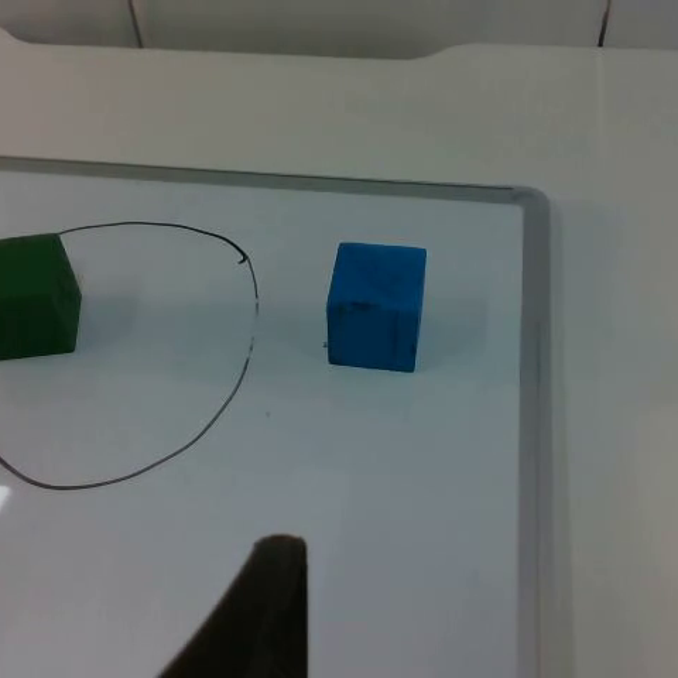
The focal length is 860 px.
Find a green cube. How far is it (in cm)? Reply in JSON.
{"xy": [20, 295], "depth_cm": 45.7}
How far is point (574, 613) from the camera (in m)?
0.385
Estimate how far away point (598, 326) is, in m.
0.500
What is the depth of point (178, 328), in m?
0.506
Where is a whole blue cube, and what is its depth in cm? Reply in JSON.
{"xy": [375, 307], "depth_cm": 44.1}
